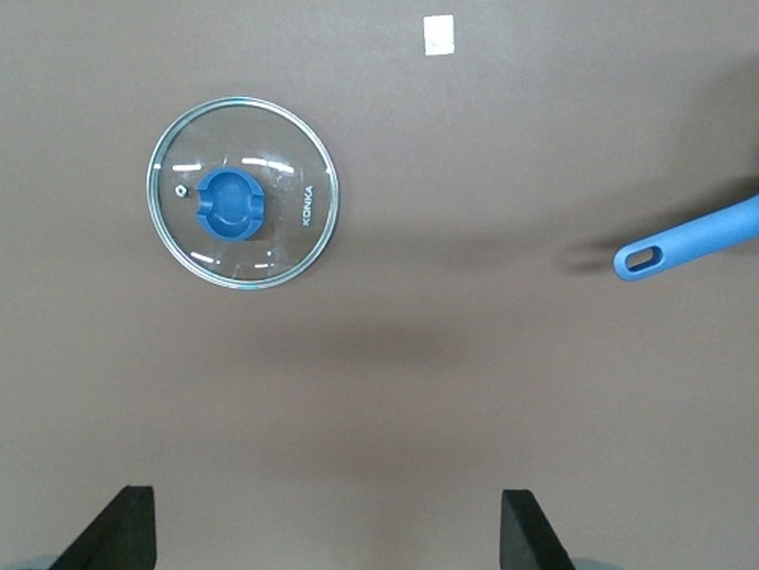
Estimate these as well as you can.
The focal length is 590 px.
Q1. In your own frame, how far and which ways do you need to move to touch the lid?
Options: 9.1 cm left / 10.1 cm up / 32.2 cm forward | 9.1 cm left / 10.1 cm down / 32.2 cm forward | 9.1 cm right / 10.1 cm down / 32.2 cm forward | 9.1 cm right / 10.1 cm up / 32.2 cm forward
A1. 9.1 cm left / 10.1 cm up / 32.2 cm forward

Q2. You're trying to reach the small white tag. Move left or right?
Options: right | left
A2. right

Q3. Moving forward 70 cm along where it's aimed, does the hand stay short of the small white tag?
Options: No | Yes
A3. No

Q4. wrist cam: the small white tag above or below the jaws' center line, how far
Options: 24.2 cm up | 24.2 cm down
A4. 24.2 cm up

